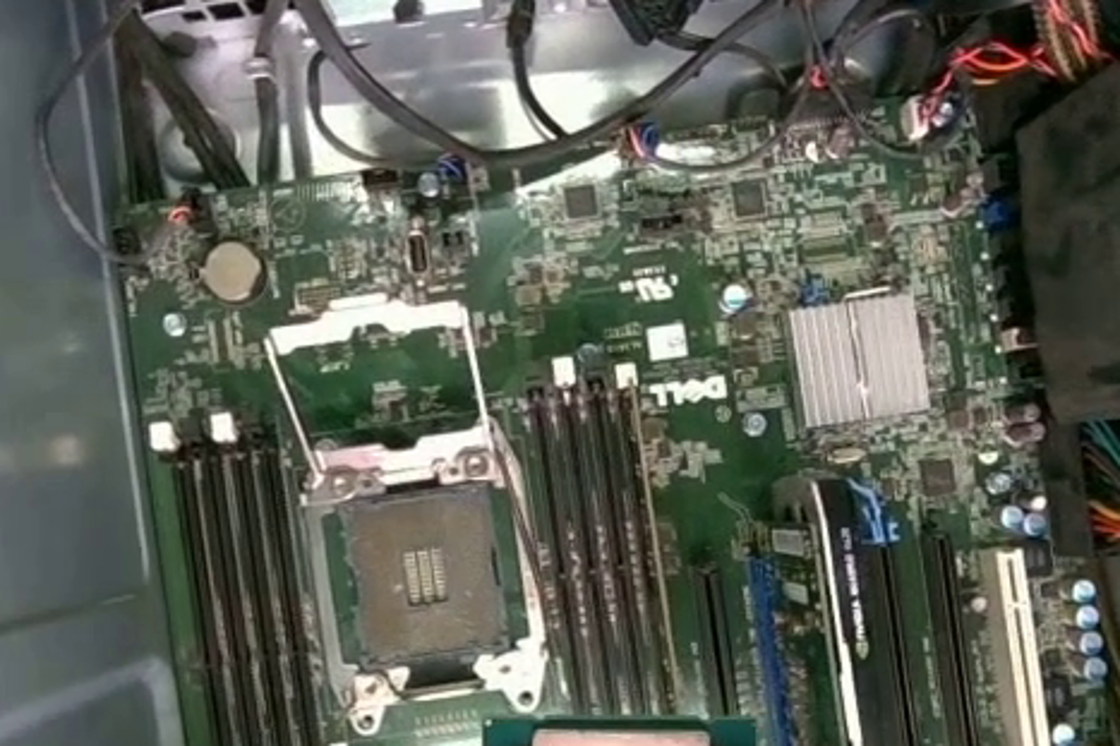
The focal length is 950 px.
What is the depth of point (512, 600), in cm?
32.9
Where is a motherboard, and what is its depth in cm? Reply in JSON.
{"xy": [615, 435], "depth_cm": 32.7}
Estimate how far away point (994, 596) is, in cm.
32.4
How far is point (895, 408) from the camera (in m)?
0.326
